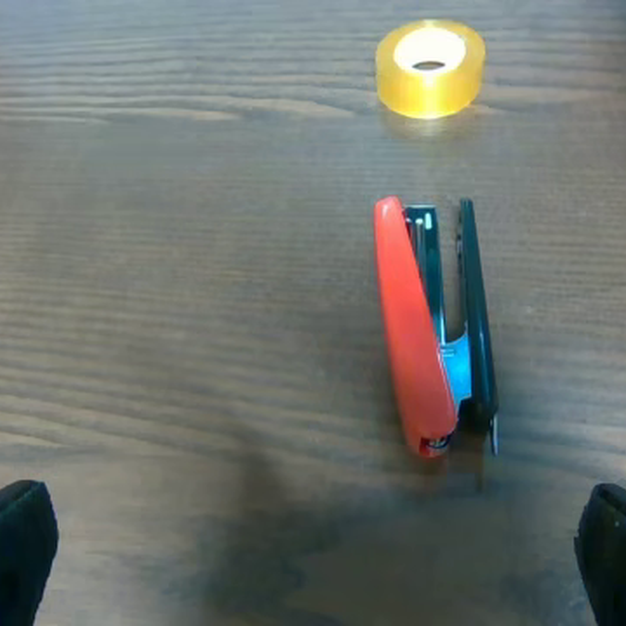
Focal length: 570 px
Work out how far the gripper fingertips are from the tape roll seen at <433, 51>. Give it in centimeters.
25.1 centimeters
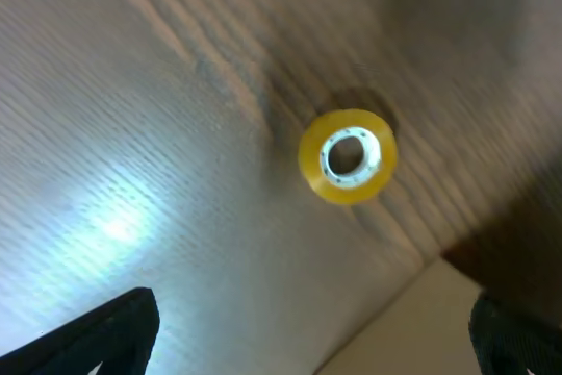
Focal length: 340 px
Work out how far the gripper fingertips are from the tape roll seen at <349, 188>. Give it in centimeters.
10.8 centimeters
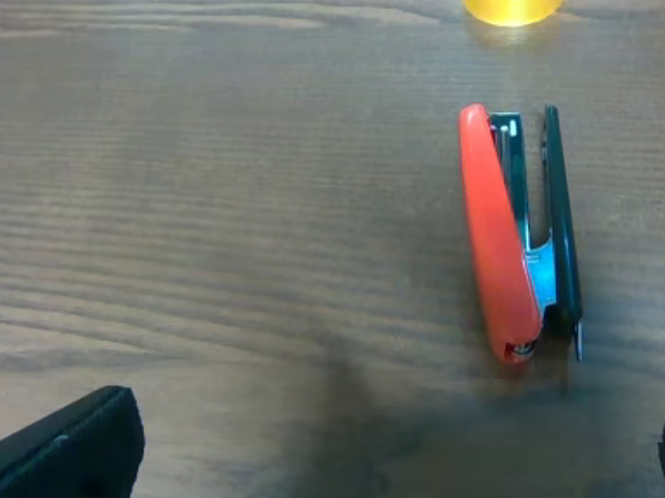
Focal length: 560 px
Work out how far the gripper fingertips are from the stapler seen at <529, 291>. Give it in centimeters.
9.3 centimeters
